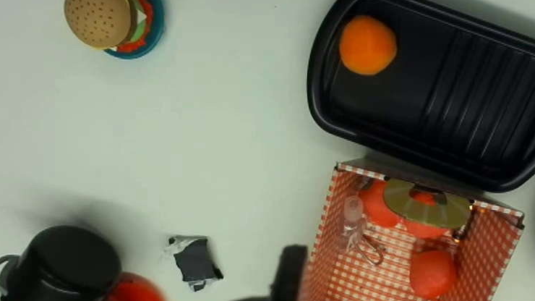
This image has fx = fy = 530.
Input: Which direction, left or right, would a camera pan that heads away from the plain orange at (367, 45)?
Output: Left.
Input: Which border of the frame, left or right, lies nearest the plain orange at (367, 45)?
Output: Right.
